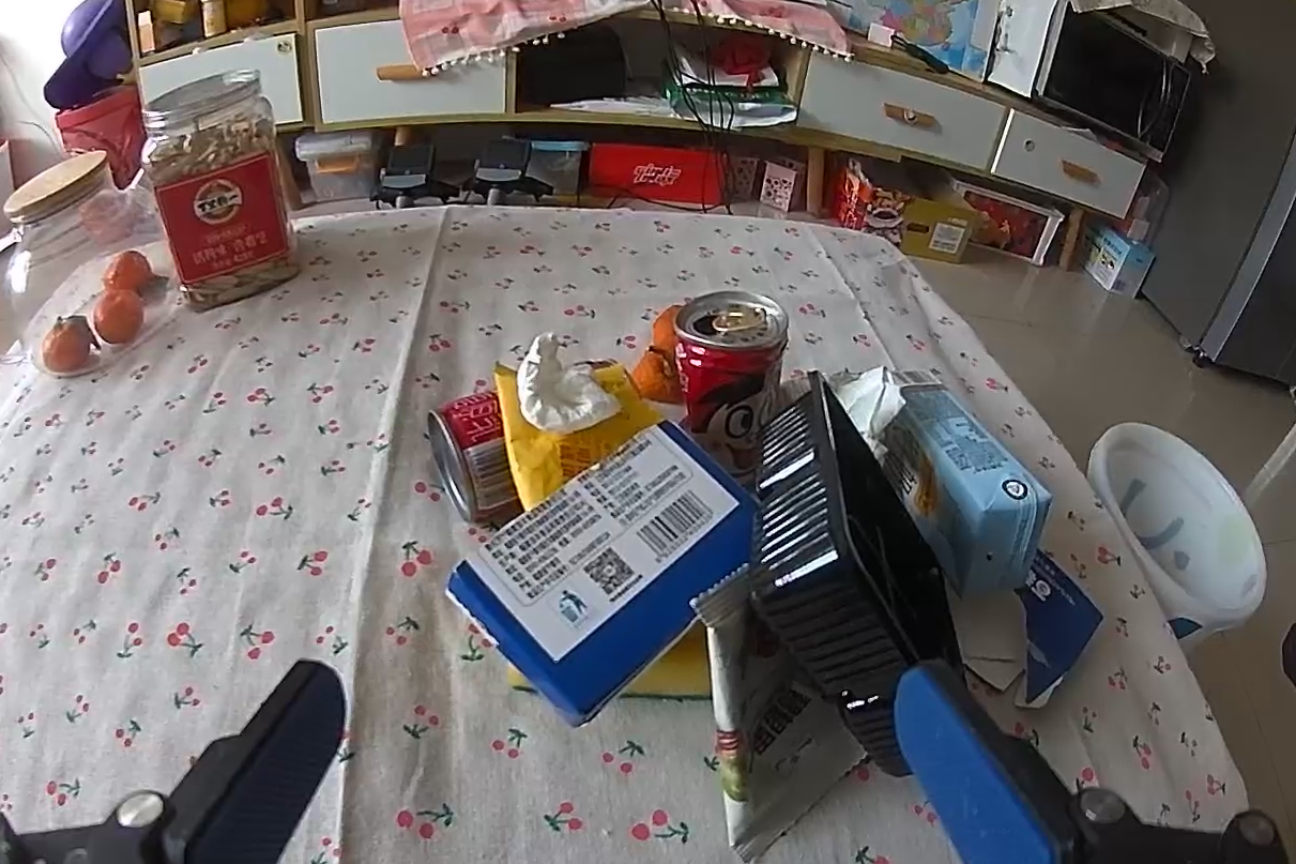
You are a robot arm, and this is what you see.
Comparing how far the black plastic tray and the snack wrapper are from the camera, the nearer is the black plastic tray.
Edge to edge, the tissue spans 1.3 inches.
Edge to edge, the blue box spans 2.2 inches.
From the viewpoint of this photo, the red can is 9.9 inches away.
The scene depth at the tissue is 9.1 inches.
The nut jar has a depth from the camera of 13.2 inches.
Of the light blue carton and the blue box, the shallower in depth is the blue box.
